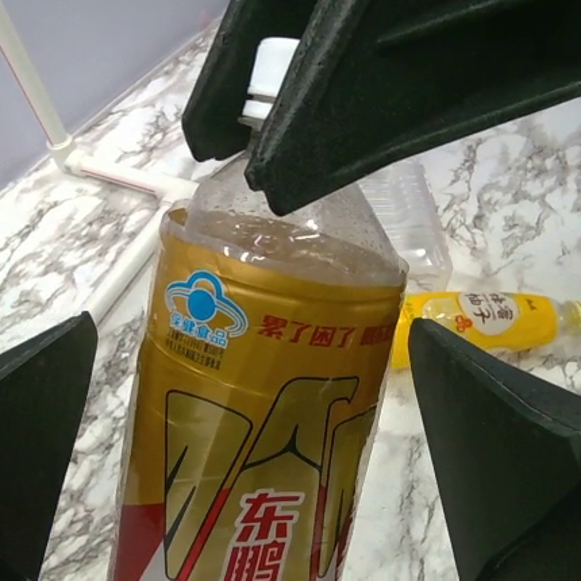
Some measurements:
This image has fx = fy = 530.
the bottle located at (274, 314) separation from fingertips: 52 mm
